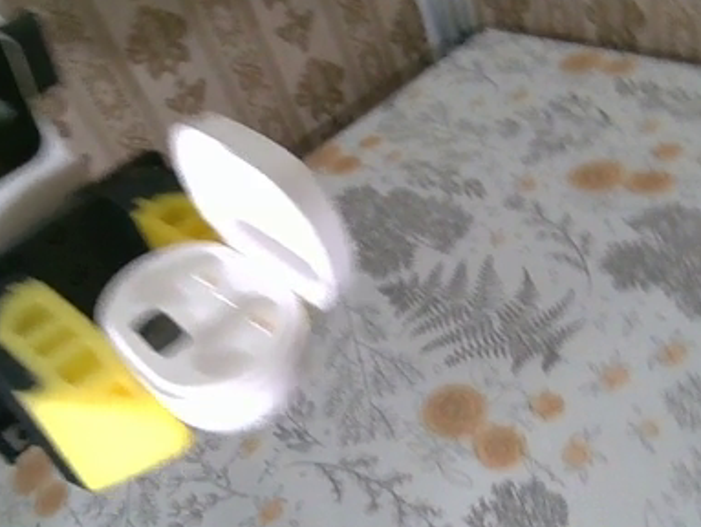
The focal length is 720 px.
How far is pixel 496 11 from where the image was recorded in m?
0.83

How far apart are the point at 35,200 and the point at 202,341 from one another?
0.337 ft

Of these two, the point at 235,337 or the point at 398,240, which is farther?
the point at 398,240

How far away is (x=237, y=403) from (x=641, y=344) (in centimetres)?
35.4

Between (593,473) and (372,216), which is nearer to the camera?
(593,473)

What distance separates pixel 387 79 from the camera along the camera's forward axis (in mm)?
873

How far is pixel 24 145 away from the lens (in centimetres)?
19.4

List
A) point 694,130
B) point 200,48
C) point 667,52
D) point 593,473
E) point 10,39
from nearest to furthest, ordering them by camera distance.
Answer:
point 10,39 → point 593,473 → point 694,130 → point 667,52 → point 200,48

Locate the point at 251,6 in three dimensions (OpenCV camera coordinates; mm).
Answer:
(-102, -263, 742)

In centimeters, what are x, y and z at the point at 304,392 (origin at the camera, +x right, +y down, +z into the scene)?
(-3.3, 9.2, 50.6)

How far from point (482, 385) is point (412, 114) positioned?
36.6cm

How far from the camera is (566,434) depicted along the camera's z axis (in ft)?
1.36

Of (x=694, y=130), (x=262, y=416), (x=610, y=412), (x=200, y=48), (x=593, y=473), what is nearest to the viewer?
(x=262, y=416)

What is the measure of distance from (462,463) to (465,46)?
0.54 m

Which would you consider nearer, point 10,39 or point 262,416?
point 262,416

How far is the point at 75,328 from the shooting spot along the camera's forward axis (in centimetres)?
17.8

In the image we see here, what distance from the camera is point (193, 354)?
0.16 meters

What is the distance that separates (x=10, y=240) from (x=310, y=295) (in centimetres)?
10.4

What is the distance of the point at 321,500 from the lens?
0.43 m

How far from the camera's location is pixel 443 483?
41.5 centimetres

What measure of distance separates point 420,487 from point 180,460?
17.9cm

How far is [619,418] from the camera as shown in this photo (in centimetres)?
41.1

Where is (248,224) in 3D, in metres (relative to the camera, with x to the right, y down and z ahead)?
(-0.025, -0.009, 0.174)
